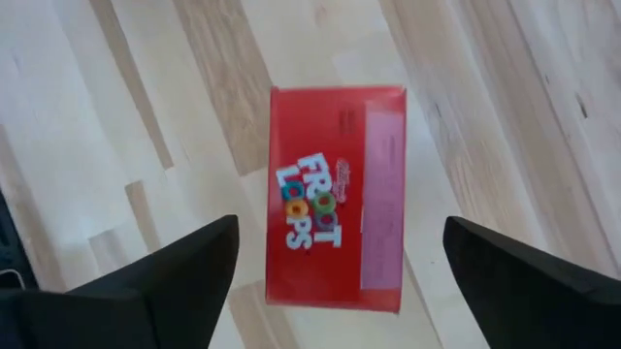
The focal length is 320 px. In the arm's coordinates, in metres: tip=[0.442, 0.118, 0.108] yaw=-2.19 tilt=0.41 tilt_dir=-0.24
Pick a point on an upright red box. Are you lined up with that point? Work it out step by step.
Upright red box: at (336, 210)
Spot straight below the gripper: (344, 230)
Gap right in the picture ≈ -0.002 m
Gap up in the picture ≈ 0.007 m
Picture right, in the arm's axes = (cos(yaw), sin(yaw)) = (cos(-2.19), sin(-2.19)) = (-0.580, -0.814)
Picture up, in the arm's axes = (-sin(yaw), cos(yaw)) = (0.814, -0.580)
Move = gap right × picture right + gap up × picture up = -0.002 × (-0.580, -0.814) + 0.007 × (0.814, -0.580) = (0.007, -0.002) m
Goal = tip + move = (0.442, 0.118) + (0.007, -0.002) = (0.449, 0.116) m
Length of the move = √(0.007² + (-0.002)²) = 0.007 m
Lined up (within 0.02 m)? 0.007 < 0.02, so yes
